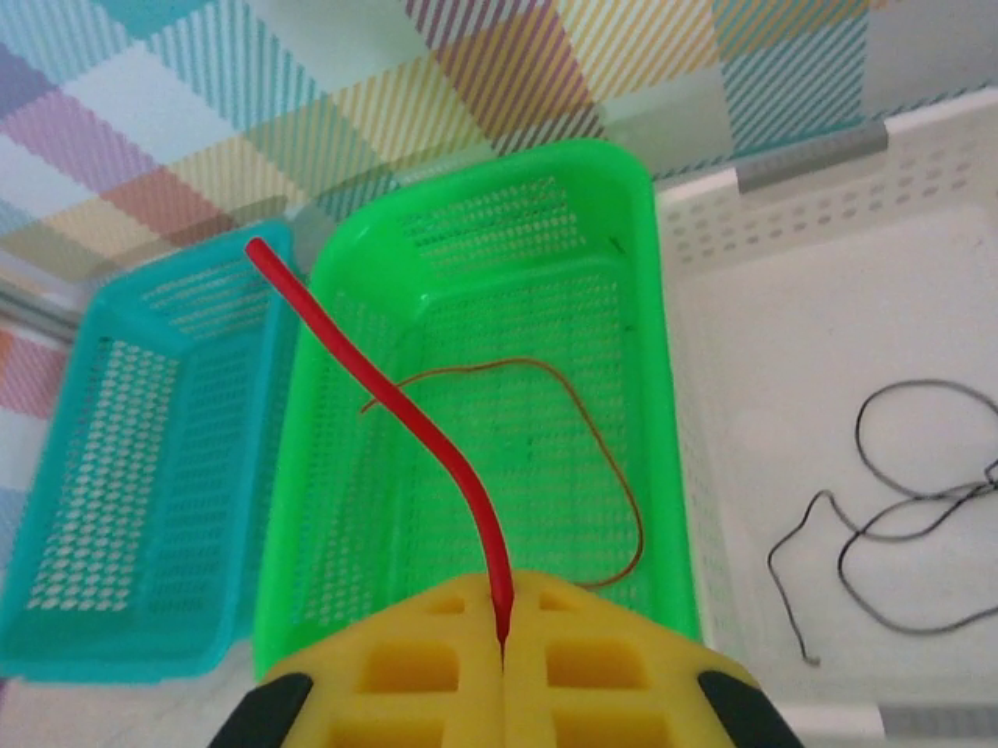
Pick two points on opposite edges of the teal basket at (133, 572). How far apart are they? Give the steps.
Actual size ≈ 35.1 cm
Edges: (115, 682), (182, 252)
Size in pixels = √((182 − 115)² + (682 − 252)²) = 435 px
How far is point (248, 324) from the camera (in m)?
0.619
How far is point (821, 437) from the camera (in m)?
0.367
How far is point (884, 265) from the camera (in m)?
0.388
